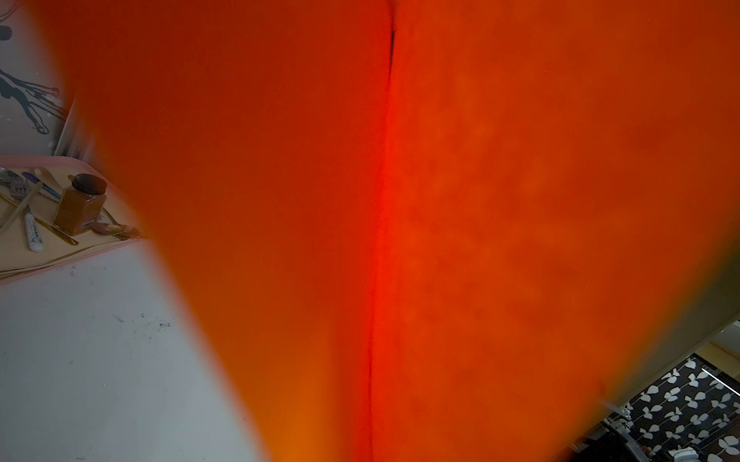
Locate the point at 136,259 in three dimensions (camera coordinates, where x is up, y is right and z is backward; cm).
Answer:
(-6.6, -48.8, -54.6)

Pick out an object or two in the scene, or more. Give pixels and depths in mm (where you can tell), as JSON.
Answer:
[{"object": "paper", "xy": [399, 201]}, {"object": "jar", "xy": [79, 205], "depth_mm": 470}, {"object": "pink tray", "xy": [72, 258], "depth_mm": 464}]

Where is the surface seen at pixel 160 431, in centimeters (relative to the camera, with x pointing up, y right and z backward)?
(-27.7, -29.7, -37.1)

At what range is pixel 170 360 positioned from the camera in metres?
0.447

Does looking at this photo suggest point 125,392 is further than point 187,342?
No

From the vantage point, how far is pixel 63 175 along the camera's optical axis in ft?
1.849

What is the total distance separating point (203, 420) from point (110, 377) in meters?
0.145

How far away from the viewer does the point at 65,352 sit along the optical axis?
36.8 centimetres

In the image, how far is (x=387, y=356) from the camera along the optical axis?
0.060m

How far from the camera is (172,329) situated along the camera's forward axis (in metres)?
0.487

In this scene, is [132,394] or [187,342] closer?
[132,394]

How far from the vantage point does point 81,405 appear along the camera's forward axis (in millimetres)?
340

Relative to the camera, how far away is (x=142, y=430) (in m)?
0.360

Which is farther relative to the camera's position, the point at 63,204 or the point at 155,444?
the point at 63,204

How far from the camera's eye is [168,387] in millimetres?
416

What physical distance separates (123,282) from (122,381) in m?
0.188

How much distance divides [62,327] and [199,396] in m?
0.221

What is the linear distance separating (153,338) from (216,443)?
0.199m
